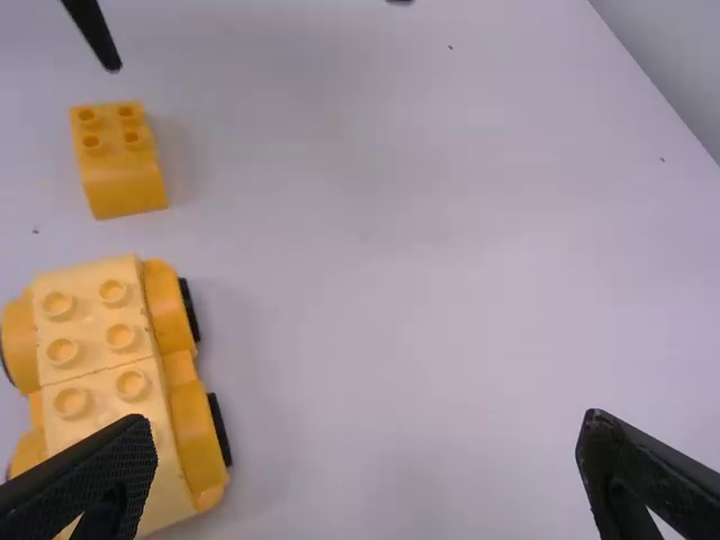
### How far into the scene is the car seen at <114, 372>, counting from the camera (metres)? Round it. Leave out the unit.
0.13

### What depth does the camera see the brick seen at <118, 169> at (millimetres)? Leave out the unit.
190

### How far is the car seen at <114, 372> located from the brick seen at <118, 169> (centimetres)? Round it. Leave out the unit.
10

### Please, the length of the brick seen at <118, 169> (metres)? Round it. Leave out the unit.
0.05

